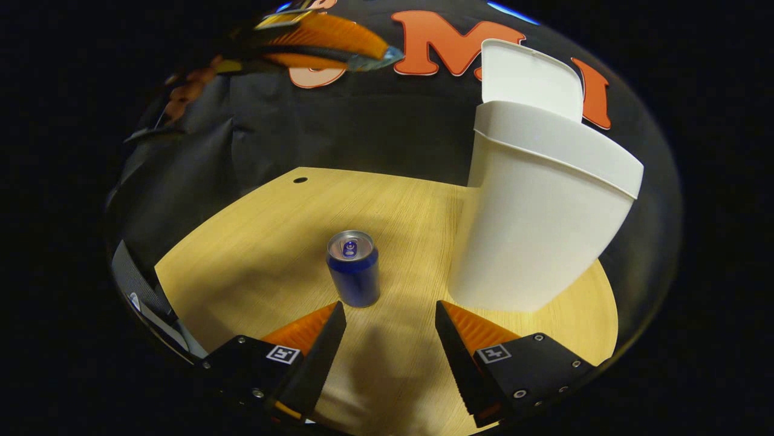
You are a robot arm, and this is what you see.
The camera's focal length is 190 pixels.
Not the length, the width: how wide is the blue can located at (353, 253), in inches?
2.1 inches
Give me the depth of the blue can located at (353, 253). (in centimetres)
21.0 centimetres
